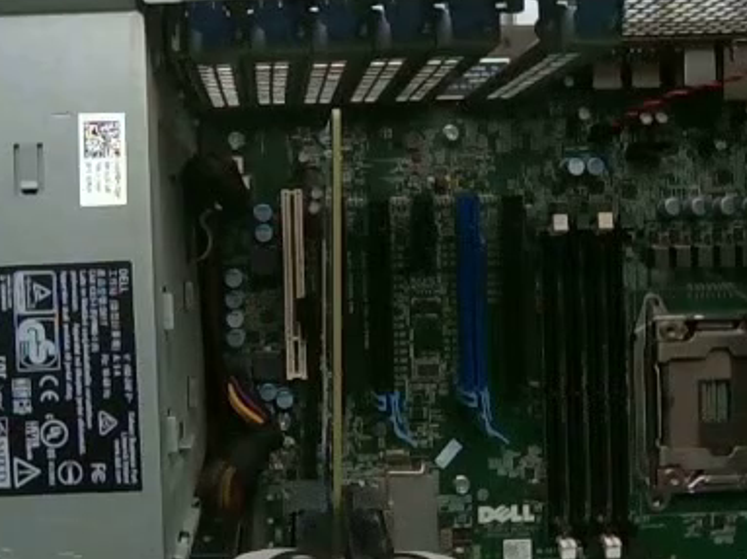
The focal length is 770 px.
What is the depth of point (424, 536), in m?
0.35
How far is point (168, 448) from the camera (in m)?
0.23
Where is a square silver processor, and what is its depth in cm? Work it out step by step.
Pixel: (710, 376)
Edges: (711, 317), (718, 490)
Size in the image = √((718 - 711)² + (490 - 317)²) = 173 px
Real size ≈ 8.2 cm
Depth = focal length × real size / size in the image = 770 × 8.2 / 173 = 36.5 cm
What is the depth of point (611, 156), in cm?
36.0
